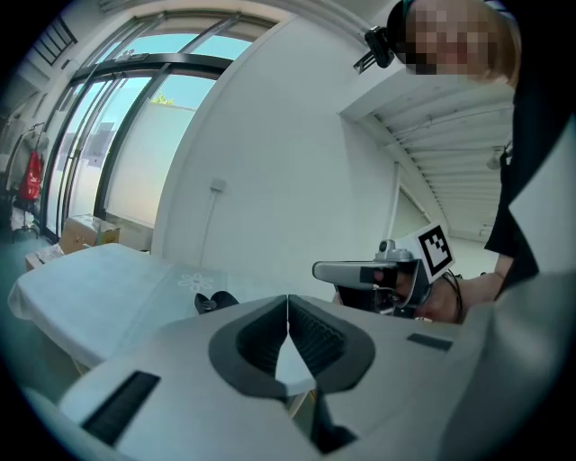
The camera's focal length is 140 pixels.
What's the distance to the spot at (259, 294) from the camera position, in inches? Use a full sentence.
The range from the camera to the spot at (259, 294) is 23.3 inches.
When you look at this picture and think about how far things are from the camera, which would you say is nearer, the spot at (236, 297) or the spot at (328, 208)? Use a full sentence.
Of the spot at (236, 297) and the spot at (328, 208), the shallower in depth is the spot at (236, 297).
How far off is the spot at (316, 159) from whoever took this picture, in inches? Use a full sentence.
By my estimate, the spot at (316, 159) is 42.9 inches from the camera.
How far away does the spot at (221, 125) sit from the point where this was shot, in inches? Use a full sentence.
In this image, the depth of the spot at (221, 125) is roughly 31.6 inches.
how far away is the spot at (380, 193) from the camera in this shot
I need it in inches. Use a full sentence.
Measured from the camera, the spot at (380, 193) is 56.5 inches away.
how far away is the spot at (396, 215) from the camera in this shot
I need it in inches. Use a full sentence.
In camera coordinates, the spot at (396, 215) has a depth of 71.7 inches.
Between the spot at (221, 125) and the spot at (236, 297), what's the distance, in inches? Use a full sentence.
The real-world distance between the spot at (221, 125) and the spot at (236, 297) is approximately 44.5 inches.
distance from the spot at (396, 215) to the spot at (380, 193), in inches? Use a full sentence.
The spot at (380, 193) lies at a distance from the spot at (396, 215) of about 29.6 inches.
